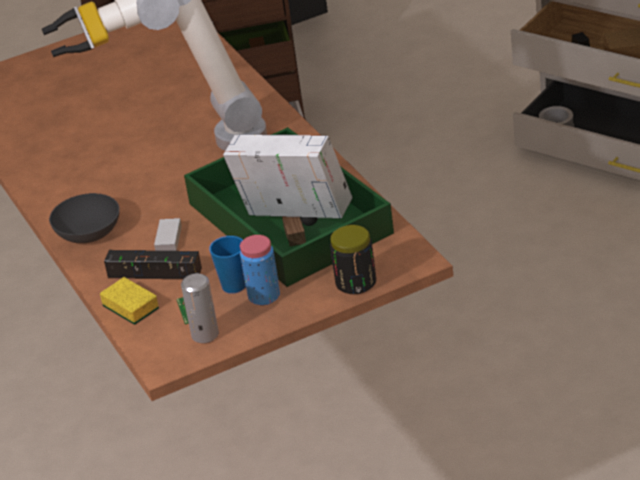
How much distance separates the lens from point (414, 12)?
624.3 cm

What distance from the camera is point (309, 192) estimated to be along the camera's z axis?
3773 millimetres

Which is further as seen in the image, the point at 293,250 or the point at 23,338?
the point at 23,338

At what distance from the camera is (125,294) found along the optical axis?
372.9cm

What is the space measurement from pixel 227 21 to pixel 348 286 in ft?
6.200

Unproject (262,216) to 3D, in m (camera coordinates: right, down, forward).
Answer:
(-0.119, -0.049, 3.940)

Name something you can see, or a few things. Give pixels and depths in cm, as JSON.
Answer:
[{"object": "bowl", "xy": [85, 217], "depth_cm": 400.1}, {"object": "jar", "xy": [259, 270], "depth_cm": 364.8}]

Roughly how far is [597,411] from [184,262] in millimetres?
1307

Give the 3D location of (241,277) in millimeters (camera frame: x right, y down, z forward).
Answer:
(-153, 73, 3730)

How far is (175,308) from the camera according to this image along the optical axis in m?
3.731

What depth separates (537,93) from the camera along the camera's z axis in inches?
227.03

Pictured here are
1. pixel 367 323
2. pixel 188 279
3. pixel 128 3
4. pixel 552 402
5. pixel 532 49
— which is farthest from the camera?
pixel 532 49

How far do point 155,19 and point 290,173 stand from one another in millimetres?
442

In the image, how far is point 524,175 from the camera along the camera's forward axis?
213.81 inches

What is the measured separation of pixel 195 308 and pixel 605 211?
6.458ft

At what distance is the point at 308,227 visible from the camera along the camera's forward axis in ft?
12.764

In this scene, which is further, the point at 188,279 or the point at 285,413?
the point at 285,413

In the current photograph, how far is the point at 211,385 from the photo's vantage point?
15.913 ft
